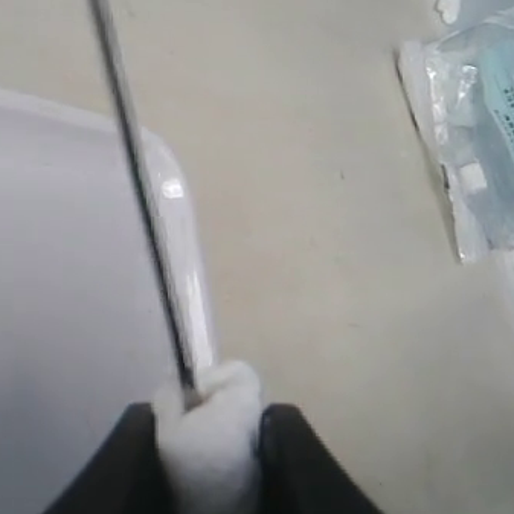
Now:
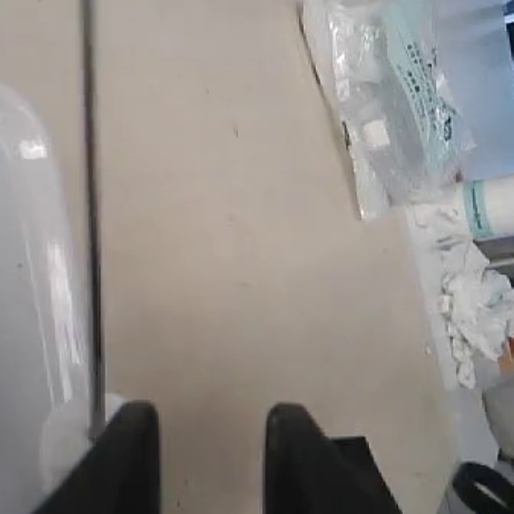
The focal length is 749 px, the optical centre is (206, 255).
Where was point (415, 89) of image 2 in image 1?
[513, 133]
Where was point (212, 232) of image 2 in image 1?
[321, 272]
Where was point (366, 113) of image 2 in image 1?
[463, 156]
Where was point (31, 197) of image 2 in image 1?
[165, 235]
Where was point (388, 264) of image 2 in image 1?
[487, 309]
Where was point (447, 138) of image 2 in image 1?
out of view
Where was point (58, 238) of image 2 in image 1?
[195, 275]
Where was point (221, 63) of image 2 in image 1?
[327, 109]
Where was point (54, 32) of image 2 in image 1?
[182, 82]
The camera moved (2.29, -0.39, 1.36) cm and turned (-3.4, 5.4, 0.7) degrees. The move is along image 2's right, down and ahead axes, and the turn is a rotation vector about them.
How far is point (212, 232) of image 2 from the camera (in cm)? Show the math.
Same point in image 1: (321, 272)
Lens distortion: small
With the camera's turn undone = (321, 272) rotated by (3.4, -5.4, -0.7) degrees = (250, 227)
Shift in x = 250 - 212 = 38 px
Pixels from centre = 250 - 206 = 44 px
Depth = (focal length × move right - pixels from centre × move ahead) / shift = (749 × 2.29 - 44 × 1.36) / 38 = (1715.21 - 59.84) / 38 = 1655.37 / 38 = 43.6 cm
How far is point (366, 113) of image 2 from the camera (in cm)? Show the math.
Same point in image 1: (463, 156)
Lens distortion: small
With the camera's turn undone = (463, 156) rotated by (3.4, -5.4, -0.7) degrees = (387, 111)
Shift in x = 387 - 366 = 21 px
Pixels from centre = 387 - 206 = 181 px
Depth = (focal length × move right - pixels from centre × move ahead) / shift = (749 × 2.29 - 181 × 1.36) / 21 = (1715.21 - 246.16) / 21 = 1469.05 / 21 = 70.0 cm
